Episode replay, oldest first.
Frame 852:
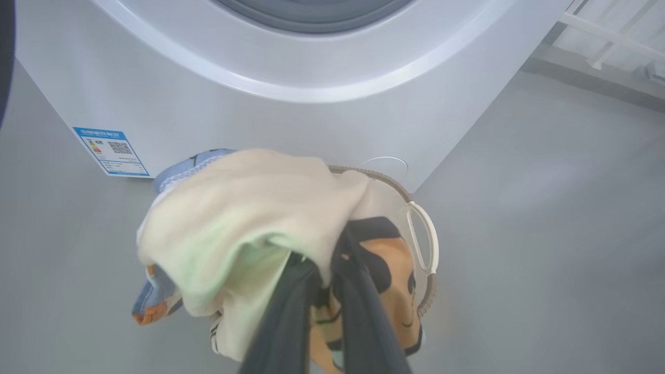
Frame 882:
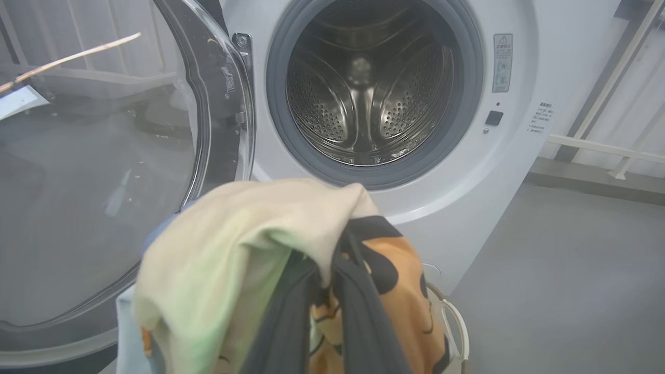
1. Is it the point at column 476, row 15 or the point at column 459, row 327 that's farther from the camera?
the point at column 459, row 327
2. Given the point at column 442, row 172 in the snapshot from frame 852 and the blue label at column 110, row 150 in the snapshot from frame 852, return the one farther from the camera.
the point at column 442, row 172 in the snapshot from frame 852
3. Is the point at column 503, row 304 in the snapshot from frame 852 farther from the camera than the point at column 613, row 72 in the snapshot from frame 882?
nope
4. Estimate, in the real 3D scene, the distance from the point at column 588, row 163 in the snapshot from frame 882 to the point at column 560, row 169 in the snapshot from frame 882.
10.7 inches
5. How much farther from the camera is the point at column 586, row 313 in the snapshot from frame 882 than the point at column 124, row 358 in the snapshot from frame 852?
12.8 inches
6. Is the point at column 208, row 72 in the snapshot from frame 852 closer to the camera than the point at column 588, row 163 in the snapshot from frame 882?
yep
